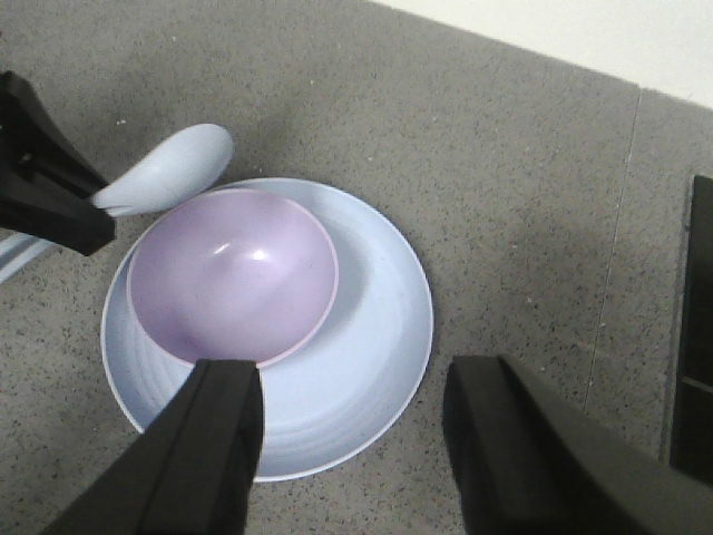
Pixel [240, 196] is 2.2 inches above the counter.
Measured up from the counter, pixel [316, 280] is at 1.2 inches.
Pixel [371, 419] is 0.9 inches above the counter.
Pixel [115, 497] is 11.6 inches above the counter.
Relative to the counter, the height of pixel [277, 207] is 2.0 inches.
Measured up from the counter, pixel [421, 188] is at 0.0 inches.
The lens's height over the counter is 14.8 inches.
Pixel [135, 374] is 0.6 inches above the counter.
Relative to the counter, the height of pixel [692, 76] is 1.0 inches.
